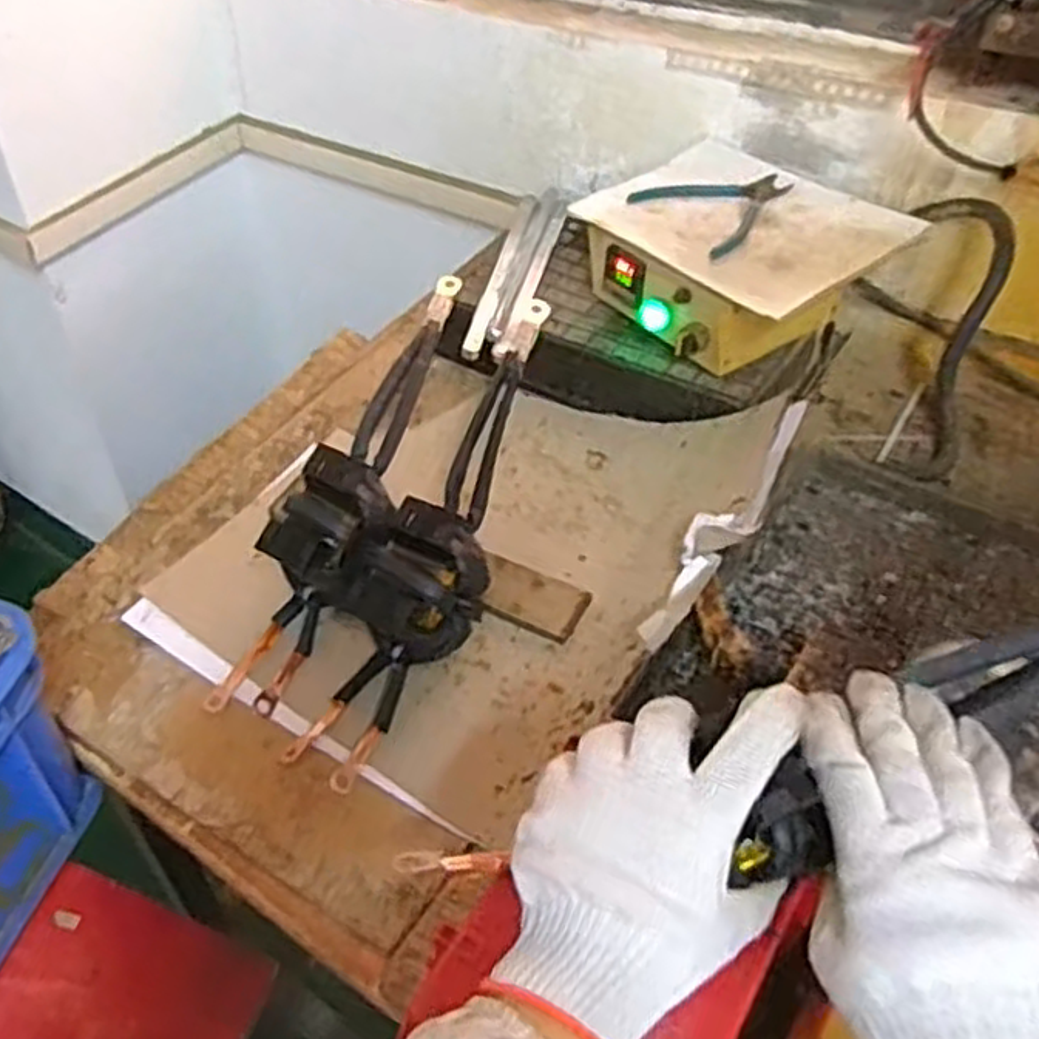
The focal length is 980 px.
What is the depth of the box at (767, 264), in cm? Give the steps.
Edges: (645, 331), (903, 211)
Real size ≈ 27.1 cm
Apparent size = sqrt((903 - 645)^2 + (331 - 211)^2) = 285 px
Distance = focal length * real size / apparent size = 980 * 27.1 / 285 = 93.2 cm
